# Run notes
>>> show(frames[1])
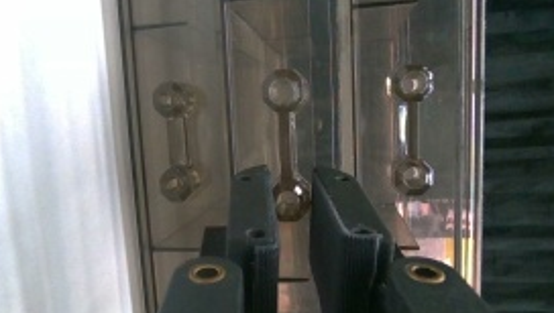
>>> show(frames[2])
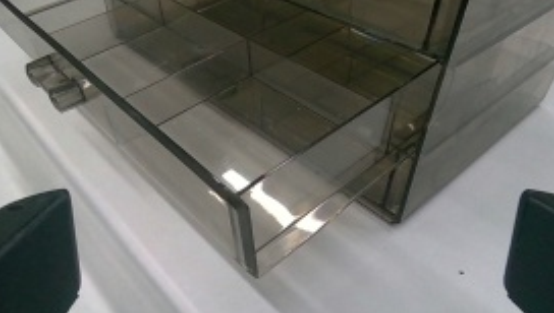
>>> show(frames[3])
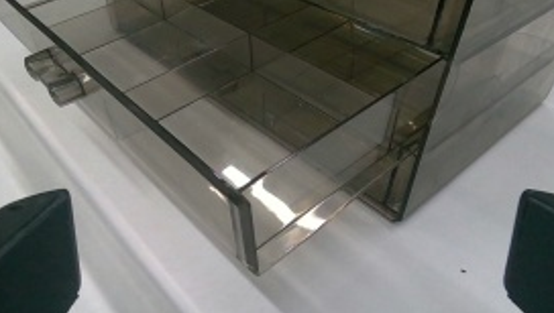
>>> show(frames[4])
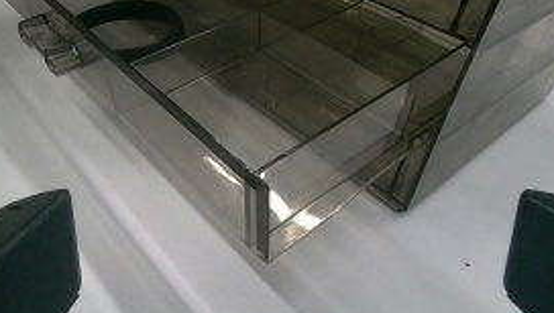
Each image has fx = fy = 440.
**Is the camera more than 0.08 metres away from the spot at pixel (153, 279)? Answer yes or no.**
Yes

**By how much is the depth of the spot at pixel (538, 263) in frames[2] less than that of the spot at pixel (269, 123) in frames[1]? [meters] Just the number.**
0.037

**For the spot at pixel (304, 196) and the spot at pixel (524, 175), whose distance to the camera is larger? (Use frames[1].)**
spot at pixel (524, 175)

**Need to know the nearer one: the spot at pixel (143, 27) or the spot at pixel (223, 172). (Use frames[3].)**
spot at pixel (223, 172)

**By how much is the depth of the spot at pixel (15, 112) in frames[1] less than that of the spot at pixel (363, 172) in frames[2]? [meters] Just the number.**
0.051

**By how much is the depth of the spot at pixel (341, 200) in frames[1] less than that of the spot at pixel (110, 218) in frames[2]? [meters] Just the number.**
0.092

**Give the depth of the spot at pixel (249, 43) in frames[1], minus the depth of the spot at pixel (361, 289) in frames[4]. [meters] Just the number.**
-0.030

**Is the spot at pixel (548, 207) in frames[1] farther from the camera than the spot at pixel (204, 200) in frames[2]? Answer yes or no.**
Yes

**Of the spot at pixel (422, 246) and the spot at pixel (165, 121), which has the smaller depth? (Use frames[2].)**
spot at pixel (422, 246)

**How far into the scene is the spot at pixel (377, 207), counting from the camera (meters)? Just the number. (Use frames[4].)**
0.175

